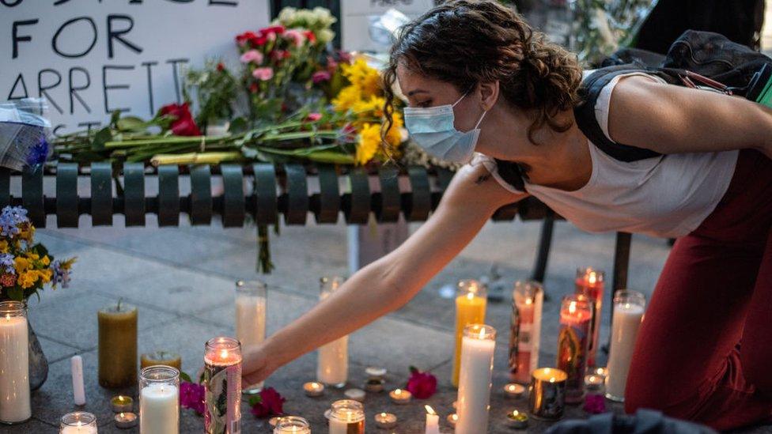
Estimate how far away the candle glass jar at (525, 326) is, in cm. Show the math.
Endpoints: (529, 281), (521, 384)
Physical size: about 29.4 cm
Apparent size = sqrt((529 - 521)^2 + (384 - 281)^2) = 103 px
Focal length: about 930 px
Depth = focal length * physical size / apparent size = 930 * 29.4 / 103 = 265.5 cm
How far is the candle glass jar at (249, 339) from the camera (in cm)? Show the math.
Endpoints: (250, 280), (250, 393)
Physical size: about 30.5 cm
Apparent size = 393 - 280 = 113 px
Depth = focal length * physical size / apparent size = 930 * 30.5 / 113 = 251.0 cm
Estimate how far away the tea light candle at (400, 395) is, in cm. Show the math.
Endpoints: (388, 396), (412, 396)
Physical size: about 6.3 cm
Apparent size = 412 - 388 = 24 px
Depth = focal length * physical size / apparent size = 930 * 6.3 / 24 = 244.1 cm
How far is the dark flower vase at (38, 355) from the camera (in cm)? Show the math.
Endpoints: (29, 322), (31, 391)
Physical size: about 18.0 cm
Apparent size = sqrt((31 - 29)^2 + (391 - 322)^2) = 69 px
Depth = focal length * physical size / apparent size = 930 * 18.0 / 69 = 242.6 cm
